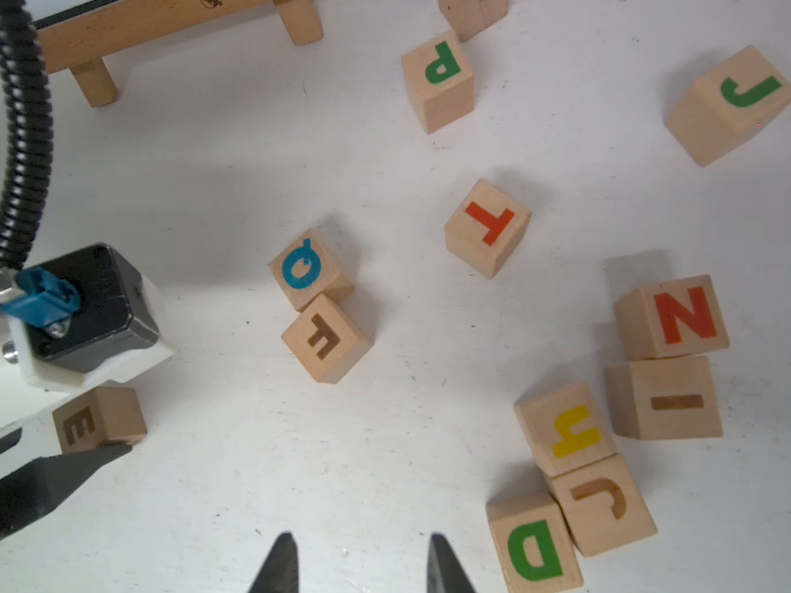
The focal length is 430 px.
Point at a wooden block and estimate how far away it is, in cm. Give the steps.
Position in the image: (740, 95)
Opposite edges: (704, 74), (754, 135)
Size in the image = sqrt((754 - 704)^2 + (135 - 74)^2) = 79 px
Physical size ≈ 3.3 cm
Distance = focal length * physical size / size in the image = 430 * 3.3 / 79 = 18.0 cm
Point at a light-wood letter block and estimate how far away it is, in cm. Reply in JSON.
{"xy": [660, 393], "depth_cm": 17.1}
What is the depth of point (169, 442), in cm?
24.9
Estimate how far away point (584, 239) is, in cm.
21.7
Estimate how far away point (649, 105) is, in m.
0.22
